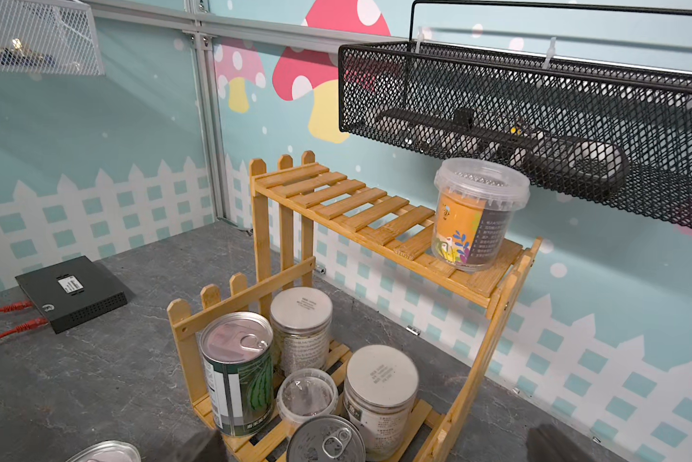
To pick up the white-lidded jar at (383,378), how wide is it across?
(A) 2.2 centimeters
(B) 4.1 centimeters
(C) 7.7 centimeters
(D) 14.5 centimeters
(C) 7.7 centimeters
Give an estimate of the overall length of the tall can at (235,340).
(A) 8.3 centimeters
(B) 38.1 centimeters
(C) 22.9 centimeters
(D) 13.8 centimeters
(D) 13.8 centimeters
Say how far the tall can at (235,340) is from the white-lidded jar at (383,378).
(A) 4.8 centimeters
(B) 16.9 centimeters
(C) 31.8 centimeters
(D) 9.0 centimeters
(B) 16.9 centimeters
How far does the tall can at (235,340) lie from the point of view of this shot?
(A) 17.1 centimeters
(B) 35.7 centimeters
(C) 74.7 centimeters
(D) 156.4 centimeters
(B) 35.7 centimeters
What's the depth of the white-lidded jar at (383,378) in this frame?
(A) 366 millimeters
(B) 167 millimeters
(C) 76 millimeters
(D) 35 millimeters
(A) 366 millimeters
